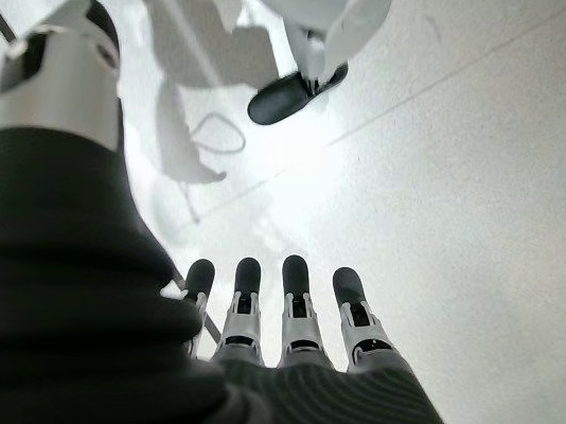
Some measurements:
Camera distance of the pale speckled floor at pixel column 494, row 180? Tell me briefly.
53.6 cm or so.

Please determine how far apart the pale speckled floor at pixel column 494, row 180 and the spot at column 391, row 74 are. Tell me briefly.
Straight line: 23.7 cm.

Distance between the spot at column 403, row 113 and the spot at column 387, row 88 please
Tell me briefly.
roughly 4.6 cm

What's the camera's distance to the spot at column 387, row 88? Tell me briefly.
49.8 cm.

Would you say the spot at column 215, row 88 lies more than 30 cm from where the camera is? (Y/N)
Y

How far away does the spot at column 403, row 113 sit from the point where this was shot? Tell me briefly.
Roughly 50.7 cm.

